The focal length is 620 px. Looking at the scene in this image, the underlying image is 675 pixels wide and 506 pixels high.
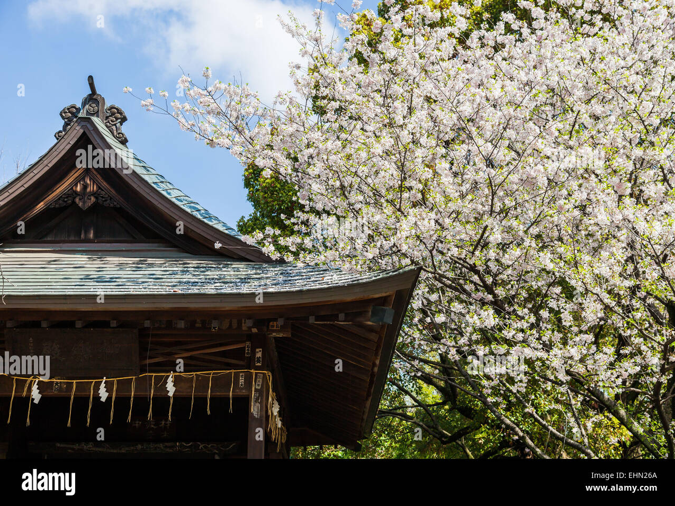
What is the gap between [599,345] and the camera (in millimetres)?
11454

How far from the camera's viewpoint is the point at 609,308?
9331 mm

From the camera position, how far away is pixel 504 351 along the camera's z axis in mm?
8993

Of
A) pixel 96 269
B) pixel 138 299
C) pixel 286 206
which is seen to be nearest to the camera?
pixel 138 299

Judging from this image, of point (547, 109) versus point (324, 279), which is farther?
point (547, 109)

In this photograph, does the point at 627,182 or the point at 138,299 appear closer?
the point at 138,299

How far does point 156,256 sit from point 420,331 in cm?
647

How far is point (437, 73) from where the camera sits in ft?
38.2

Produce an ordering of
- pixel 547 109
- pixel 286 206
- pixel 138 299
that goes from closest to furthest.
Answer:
pixel 138 299
pixel 547 109
pixel 286 206

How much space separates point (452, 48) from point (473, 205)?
3.95 metres

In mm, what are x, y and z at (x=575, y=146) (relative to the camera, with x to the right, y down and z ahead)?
(3700, -1652, 9567)

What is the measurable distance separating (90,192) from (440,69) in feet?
22.7

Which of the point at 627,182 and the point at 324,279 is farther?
the point at 627,182

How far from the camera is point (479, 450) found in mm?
16114

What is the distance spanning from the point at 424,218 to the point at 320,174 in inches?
96.1

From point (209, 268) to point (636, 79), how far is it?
24.0ft

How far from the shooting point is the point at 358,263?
10460 mm

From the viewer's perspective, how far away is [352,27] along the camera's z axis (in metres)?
12.1

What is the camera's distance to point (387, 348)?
6.74m

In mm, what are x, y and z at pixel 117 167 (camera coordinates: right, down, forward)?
(-2816, -1093, 7880)

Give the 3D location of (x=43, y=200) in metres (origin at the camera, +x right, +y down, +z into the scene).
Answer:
(-3.81, -0.68, 7.98)

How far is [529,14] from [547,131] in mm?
6908

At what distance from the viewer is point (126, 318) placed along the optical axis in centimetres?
614
